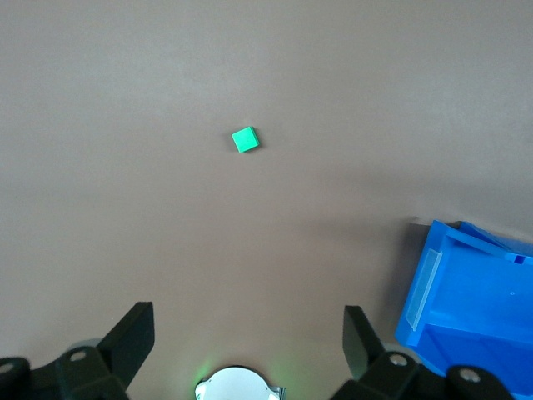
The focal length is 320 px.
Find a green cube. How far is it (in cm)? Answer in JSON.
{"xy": [245, 139], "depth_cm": 55.0}
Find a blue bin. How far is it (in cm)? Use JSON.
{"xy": [467, 314], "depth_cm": 62.8}
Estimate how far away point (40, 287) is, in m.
0.683
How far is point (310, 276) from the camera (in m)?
0.634
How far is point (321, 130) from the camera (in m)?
0.567
